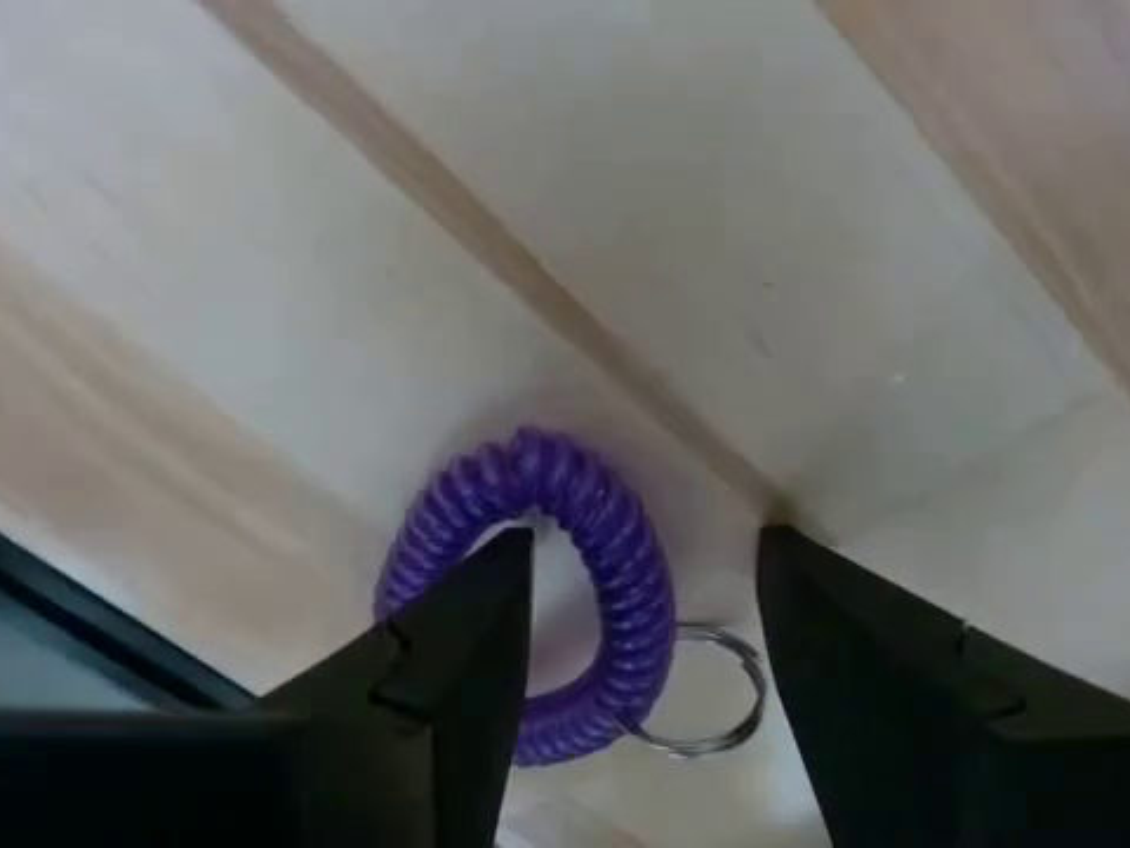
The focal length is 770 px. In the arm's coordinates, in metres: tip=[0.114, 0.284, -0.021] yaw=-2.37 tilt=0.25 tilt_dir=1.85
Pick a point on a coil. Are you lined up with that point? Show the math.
Coil: at (634, 615)
Spot straight below the gripper: (648, 558)
Error right in the picture ~ -0.001 m
Error up in the picture ~ 0.002 m
Picture right, in the arm's axes = (cos(yaw), sin(yaw)) = (cos(-2.37), sin(-2.37)) = (-0.717, -0.697)
Picture up, in the arm's axes = (-sin(yaw), cos(yaw)) = (0.697, -0.717)
Move = error right * picture right + error up * picture up = -0.001 * (-0.717, -0.697) + 0.002 * (0.697, -0.717) = (0.002, -0.001) m
Goal = tip + move = (0.114, 0.284) + (0.002, -0.001) = (0.116, 0.283) m
Length of the move = sqrt(0.002**2 + (-0.001)**2) = 0.002 m
Lined up (within 0.02 m)? 0.002 < 0.02, so yes
